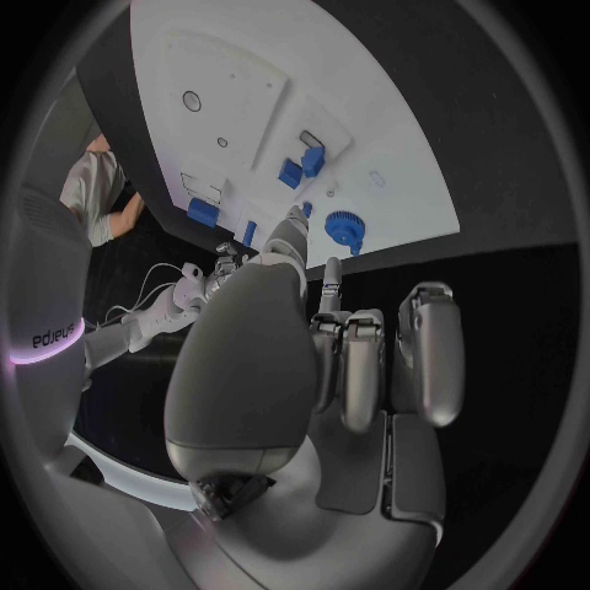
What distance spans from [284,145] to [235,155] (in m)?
0.062

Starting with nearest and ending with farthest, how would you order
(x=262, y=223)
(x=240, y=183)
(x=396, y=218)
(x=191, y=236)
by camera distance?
(x=396, y=218)
(x=240, y=183)
(x=262, y=223)
(x=191, y=236)

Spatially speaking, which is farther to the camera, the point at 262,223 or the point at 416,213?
the point at 262,223

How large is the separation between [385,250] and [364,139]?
17.5 cm

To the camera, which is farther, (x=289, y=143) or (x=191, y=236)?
(x=191, y=236)

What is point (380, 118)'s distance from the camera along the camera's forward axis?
94mm

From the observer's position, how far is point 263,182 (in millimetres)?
194

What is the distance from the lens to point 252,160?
0.524ft

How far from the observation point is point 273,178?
18.2 centimetres

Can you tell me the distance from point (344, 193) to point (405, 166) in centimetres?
7.5

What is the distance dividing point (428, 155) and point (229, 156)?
8.11 inches

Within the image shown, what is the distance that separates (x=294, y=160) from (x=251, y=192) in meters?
0.098

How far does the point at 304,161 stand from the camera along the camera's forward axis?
5.15 inches

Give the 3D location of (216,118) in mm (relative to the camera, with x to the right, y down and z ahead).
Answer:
(-78, -136, 115)

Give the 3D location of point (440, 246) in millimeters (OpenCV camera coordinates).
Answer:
(210, -57, 189)

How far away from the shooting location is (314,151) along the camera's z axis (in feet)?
0.425

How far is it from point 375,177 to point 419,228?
0.295 feet

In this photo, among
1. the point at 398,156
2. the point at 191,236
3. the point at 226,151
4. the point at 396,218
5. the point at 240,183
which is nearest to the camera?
the point at 398,156

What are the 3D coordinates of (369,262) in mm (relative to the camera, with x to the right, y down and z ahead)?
(141, -52, 313)

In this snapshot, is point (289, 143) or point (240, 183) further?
point (240, 183)

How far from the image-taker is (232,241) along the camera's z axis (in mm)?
425

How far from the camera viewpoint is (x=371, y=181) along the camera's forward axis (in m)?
0.151

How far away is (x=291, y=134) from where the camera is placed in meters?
0.124
